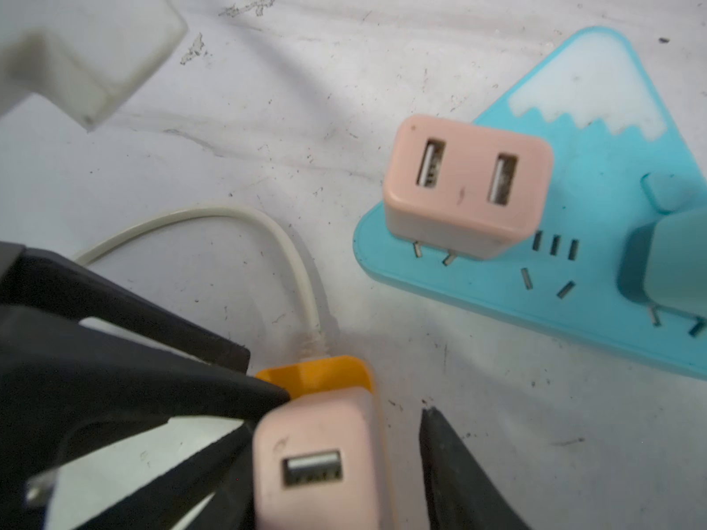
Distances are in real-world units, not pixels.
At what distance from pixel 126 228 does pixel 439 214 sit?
7.04 inches

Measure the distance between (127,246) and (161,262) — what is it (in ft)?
0.083

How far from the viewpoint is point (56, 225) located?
18.0 cm

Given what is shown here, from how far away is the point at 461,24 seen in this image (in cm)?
19.4

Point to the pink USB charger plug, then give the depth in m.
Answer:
[318,463], 0.062 m

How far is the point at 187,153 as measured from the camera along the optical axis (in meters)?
0.186

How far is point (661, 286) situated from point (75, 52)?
6.26 inches

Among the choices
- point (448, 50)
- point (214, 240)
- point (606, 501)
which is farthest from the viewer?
point (448, 50)

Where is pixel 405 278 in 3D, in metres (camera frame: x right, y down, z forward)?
(0.021, 0.005, 0.119)

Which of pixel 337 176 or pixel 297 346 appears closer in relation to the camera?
pixel 297 346

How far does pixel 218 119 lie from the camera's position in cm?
19.2

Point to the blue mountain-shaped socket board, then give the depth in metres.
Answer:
(598, 284), 0.109 metres

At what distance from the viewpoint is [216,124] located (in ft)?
0.626

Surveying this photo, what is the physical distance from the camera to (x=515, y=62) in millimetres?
181

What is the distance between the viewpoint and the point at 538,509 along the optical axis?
0.390ft

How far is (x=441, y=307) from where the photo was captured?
0.473 feet

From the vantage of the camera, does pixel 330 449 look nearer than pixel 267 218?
Yes

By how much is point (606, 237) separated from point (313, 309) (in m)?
0.123

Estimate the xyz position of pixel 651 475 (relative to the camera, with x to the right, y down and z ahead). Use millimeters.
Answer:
(116, 76, 119)
